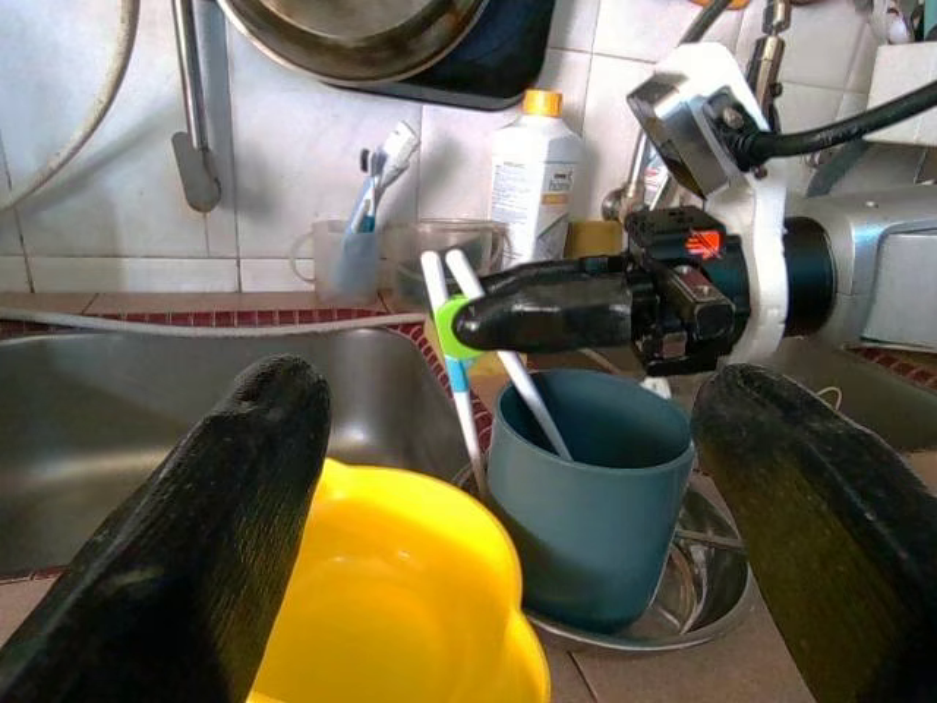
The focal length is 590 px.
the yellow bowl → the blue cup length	3.6 in
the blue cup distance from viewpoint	8.3 in
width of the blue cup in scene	3.0 in
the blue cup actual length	4.2 in
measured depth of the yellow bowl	8.9 in
